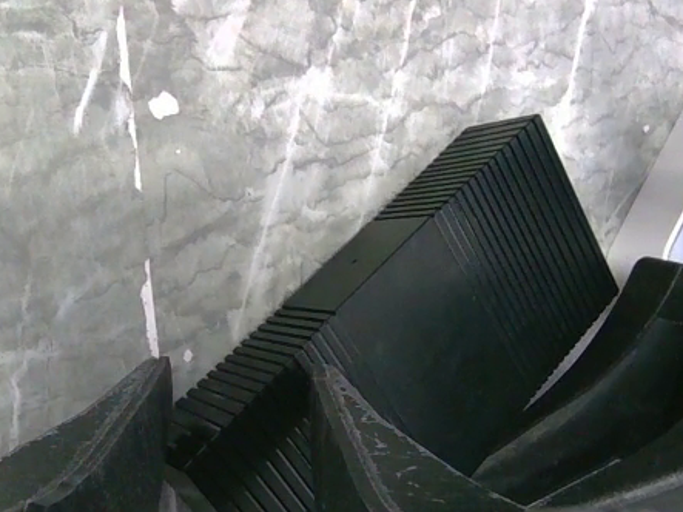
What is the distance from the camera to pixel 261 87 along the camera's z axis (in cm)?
17.5

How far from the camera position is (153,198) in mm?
157

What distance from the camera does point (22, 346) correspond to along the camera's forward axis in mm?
137

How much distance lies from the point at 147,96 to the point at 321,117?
50 millimetres

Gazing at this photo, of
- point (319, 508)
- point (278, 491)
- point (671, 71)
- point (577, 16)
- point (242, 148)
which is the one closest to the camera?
point (319, 508)

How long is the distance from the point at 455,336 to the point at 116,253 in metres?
0.089

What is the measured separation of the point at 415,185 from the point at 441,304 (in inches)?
1.58

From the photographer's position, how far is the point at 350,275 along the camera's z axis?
6.66 inches

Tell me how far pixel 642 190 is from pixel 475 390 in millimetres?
138

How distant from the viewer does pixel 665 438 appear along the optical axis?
164 mm

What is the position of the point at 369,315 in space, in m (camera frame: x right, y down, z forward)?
(0.006, 0.015, 0.162)

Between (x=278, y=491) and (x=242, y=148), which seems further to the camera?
(x=242, y=148)

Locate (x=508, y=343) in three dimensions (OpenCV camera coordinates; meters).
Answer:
(0.046, 0.025, 0.191)

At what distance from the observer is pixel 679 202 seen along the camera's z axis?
10.13 inches

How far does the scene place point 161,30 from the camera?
0.159 m

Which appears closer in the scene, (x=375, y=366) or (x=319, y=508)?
(x=319, y=508)

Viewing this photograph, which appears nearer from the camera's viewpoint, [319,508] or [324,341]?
[319,508]

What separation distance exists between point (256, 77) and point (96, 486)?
121 millimetres

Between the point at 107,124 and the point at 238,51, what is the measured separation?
1.59 inches

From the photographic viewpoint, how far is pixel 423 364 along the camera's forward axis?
17.2 centimetres

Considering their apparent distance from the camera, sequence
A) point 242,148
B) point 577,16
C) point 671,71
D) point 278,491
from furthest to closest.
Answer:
point 671,71, point 577,16, point 242,148, point 278,491

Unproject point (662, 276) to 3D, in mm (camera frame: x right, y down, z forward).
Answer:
(93, 7, 206)

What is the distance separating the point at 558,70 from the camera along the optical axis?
0.247 metres
